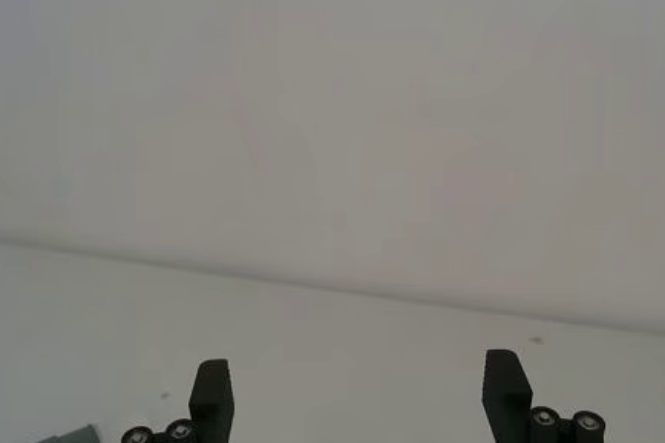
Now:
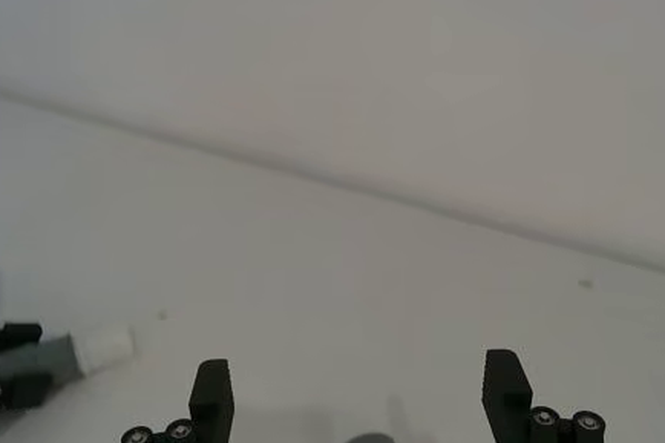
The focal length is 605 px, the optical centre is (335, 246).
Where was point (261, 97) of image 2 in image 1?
[234, 212]
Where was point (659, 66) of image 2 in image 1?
[558, 153]
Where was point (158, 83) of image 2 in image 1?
[140, 209]
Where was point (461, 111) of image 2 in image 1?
[408, 206]
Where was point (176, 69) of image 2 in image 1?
[157, 195]
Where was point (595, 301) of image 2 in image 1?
[545, 350]
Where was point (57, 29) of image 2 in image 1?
[48, 170]
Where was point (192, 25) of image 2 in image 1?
[172, 155]
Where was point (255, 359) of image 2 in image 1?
[256, 420]
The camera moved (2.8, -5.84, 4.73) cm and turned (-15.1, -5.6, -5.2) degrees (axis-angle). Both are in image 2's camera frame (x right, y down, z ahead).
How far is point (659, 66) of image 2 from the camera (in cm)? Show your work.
In image 1: (558, 153)
Lens distortion: small
With the camera's turn undone = (558, 153) rotated by (15.1, 5.6, 5.2) degrees = (665, -3)
Shift in y = -3 - 66 = -69 px
Pixels from centre = -3 - 246 = -249 px
Depth = (focal length × move down - pixels from centre × move ahead) / shift = (605 × (-5.84) - (-249) × 4.73) / (-69) = (-3533.2 - (-1177.77)) / (-69) = -2355.43 / (-69) = 34.1 cm
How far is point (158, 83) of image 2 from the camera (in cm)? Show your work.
In image 1: (140, 209)
Lens distortion: small
With the camera's turn undone = (140, 209) rotated by (15.1, 5.6, 5.2) degrees = (206, 30)
Shift in y = 30 - 83 = -53 px
Pixels from centre = 30 - 246 = -216 px
Depth = (focal length × move down - pixels from centre × move ahead) / shift = (605 × (-5.84) - (-216) × 4.73) / (-53) = (-3533.2 - (-1021.68)) / (-53) = -2511.52 / (-53) = 47.4 cm
